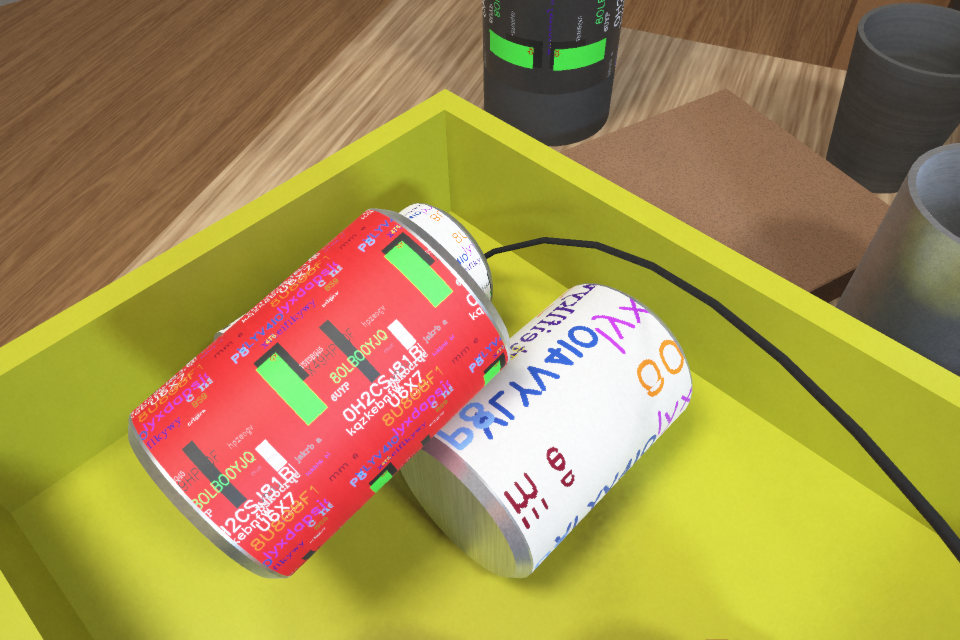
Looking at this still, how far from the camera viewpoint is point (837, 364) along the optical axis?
302 millimetres

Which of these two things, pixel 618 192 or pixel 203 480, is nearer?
pixel 203 480

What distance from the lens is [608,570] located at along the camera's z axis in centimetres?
30.9

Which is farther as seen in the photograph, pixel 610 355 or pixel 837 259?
pixel 837 259

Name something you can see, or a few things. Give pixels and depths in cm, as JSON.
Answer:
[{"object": "cup", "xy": [896, 94], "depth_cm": 40.4}]

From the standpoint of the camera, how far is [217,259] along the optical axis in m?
0.337

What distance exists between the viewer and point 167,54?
2.225 meters

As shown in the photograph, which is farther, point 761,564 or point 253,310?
point 761,564

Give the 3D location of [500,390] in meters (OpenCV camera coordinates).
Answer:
(0.008, 0.026, 0.279)

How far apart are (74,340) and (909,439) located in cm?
34.1

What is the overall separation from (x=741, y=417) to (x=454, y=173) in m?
0.203

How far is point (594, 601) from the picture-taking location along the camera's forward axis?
0.986ft

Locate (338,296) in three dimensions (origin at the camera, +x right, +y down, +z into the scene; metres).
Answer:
(-0.043, -0.007, 0.228)

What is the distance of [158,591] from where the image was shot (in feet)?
1.004

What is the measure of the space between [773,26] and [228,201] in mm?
2250

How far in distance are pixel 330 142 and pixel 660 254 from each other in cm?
26.1

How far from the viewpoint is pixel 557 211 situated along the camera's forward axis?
37.6 cm

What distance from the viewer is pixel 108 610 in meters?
0.301
